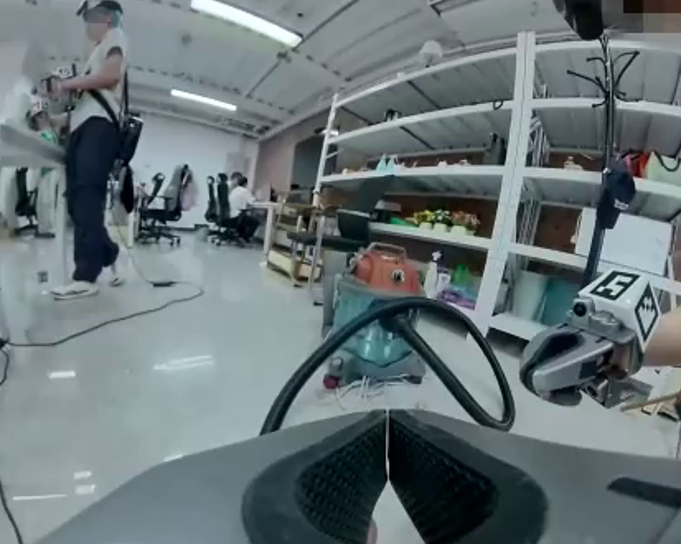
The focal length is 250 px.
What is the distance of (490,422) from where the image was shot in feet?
1.615

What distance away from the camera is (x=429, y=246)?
229.5 cm

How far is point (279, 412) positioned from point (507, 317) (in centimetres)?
138.5

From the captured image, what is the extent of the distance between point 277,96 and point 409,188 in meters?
4.001

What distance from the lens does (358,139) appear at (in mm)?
2344

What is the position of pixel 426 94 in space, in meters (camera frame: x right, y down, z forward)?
(0.720, -1.649, 1.942)

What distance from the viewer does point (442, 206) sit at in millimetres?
2156

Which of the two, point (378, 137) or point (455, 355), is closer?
point (455, 355)

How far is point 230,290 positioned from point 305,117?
13.561 feet

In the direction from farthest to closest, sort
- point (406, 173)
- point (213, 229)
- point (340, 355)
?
point (213, 229)
point (406, 173)
point (340, 355)

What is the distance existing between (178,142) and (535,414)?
7.431 metres

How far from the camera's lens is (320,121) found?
161.93 inches

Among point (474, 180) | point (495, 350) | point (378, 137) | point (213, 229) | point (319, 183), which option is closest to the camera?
point (495, 350)

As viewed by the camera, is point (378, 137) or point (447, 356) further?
point (378, 137)

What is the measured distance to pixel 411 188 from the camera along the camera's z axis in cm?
225.5

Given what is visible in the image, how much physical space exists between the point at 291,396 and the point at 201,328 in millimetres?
759

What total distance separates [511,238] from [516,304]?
0.470 meters

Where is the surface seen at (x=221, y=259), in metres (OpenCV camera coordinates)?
(-1.430, -0.157, 2.953)

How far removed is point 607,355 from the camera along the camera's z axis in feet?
0.535

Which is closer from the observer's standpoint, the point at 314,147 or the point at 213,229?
the point at 314,147

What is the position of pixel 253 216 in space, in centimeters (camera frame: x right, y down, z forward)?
(-156.4, -98.2, 441.4)

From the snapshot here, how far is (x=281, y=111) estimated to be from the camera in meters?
5.066

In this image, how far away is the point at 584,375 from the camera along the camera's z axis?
0.164 meters
